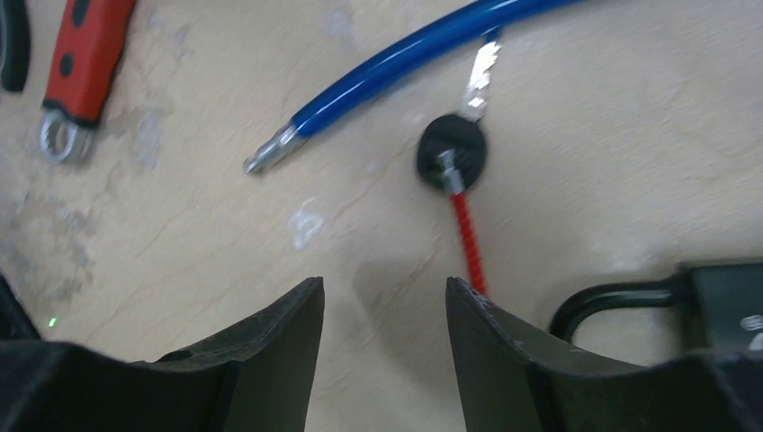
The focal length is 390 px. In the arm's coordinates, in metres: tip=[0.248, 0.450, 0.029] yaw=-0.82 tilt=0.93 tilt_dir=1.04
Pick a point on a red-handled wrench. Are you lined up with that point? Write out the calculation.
Red-handled wrench: pixel (96, 18)
Spot straight below the gripper: (396, 286)
Gap right in the image ≈ -0.157 m
Gap up in the image ≈ 0.135 m
Image right, in the arm's axes = (cos(yaw), sin(yaw)) = (cos(-0.82), sin(-0.82)) = (0.682, -0.731)
Image up, in the arm's axes = (-sin(yaw), cos(yaw)) = (0.731, 0.682)
Move = gap right · image right + gap up · image up = -0.157 · (0.682, -0.731) + 0.135 · (0.731, 0.682) = (-0.008, 0.207) m
Target = tip + move = (0.248, 0.450) + (-0.008, 0.207) = (0.240, 0.657) m
Distance to move = √((-0.008)² + 0.207²) = 0.207 m
Lined up (within 0.02 m)? 0.207 ≥ 0.02, so no
